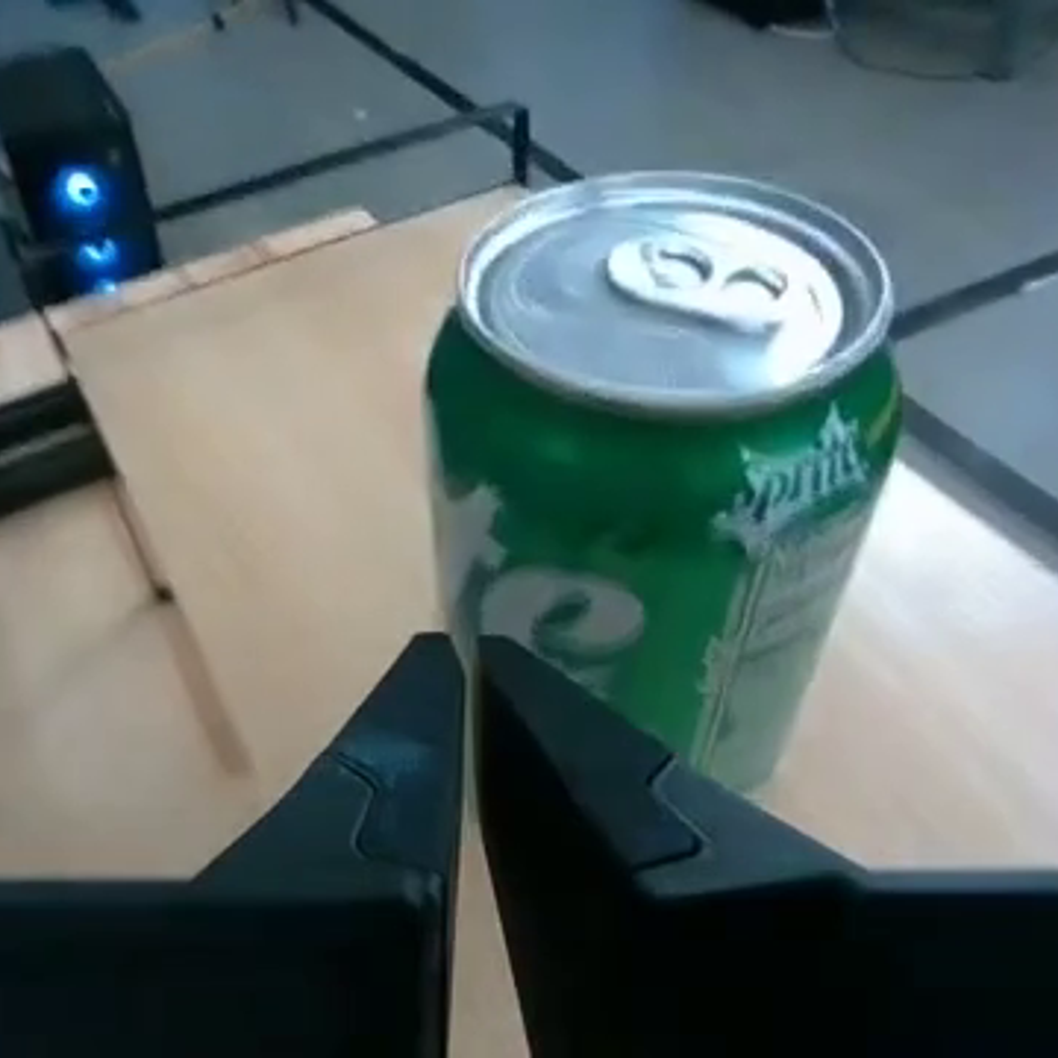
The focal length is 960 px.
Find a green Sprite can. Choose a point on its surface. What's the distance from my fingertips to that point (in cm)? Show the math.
Where the fingertips would meet: at (483, 680), depth: about 10.9 cm
Green Sprite can: at (668, 386), depth: about 11.0 cm
Ahead = object depth - fingertip depth = 11.0 - 10.9 = 0.1 cm
Right of the fingertips: about 2.2 cm
Down from the fingertips: about -3.4 cm
Straight-line distance = sqrt(ahead^2 + right^2 + down^2) = sqrt(0.1^2 + 2.2^2 + (-3.4)^2) = 4.1 cm
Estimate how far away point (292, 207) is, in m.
2.396
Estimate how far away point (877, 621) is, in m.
0.228
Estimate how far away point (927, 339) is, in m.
1.834
